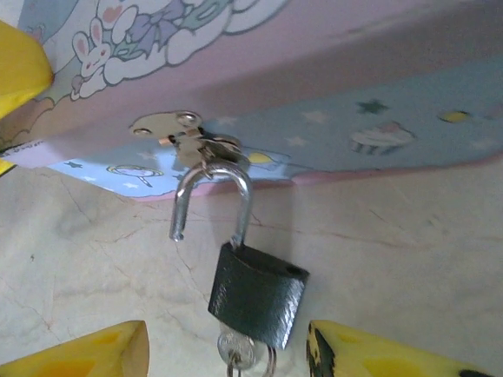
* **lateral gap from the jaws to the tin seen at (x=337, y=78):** right 2 centimeters
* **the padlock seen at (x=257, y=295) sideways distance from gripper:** right 1 centimeter
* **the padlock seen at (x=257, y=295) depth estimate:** 11 centimeters
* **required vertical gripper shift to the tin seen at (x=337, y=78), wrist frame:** up 7 centimeters
